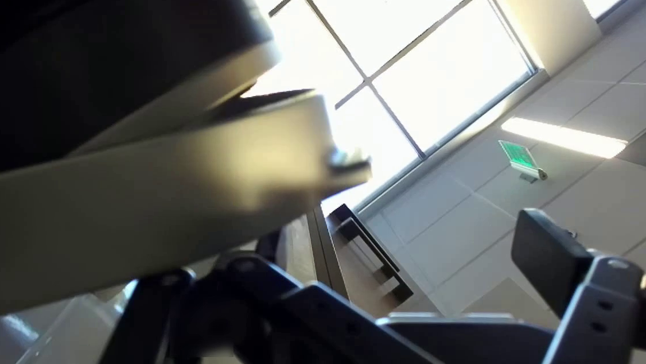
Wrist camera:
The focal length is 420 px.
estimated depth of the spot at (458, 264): 2.60 m
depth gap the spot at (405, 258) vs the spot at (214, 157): 2.95 m
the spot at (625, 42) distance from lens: 3.36 m
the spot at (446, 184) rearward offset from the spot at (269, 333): 3.40 m
